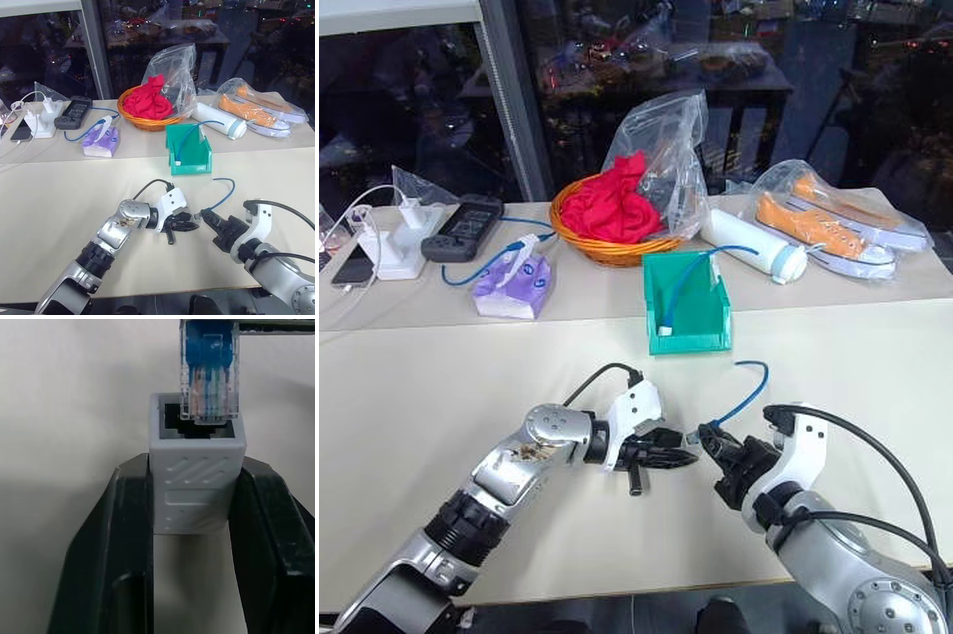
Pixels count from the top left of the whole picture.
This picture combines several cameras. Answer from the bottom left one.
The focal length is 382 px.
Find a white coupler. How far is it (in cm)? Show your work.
Location: (195, 474)
Opposite edges: (149, 463), (242, 463)
Span in pixels = 242 - 149 = 93 px
True span ≈ 2.0 cm
Depth = focal length * true span / span in pixels = 382 * 2.0 / 93 = 8.2 cm
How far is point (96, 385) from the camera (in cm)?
12.4
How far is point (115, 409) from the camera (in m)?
0.12
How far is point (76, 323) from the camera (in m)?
0.14
